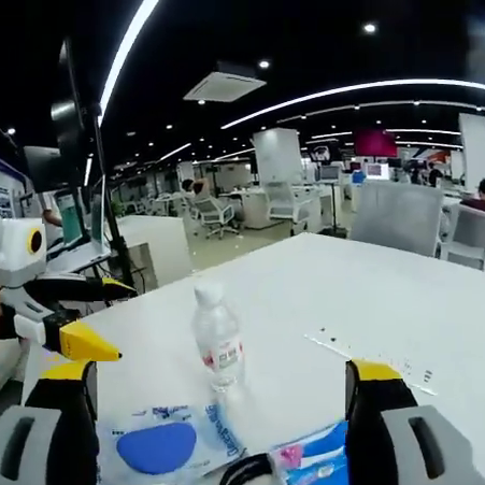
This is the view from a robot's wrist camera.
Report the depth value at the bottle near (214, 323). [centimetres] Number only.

27

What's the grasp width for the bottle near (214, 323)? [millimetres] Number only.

55

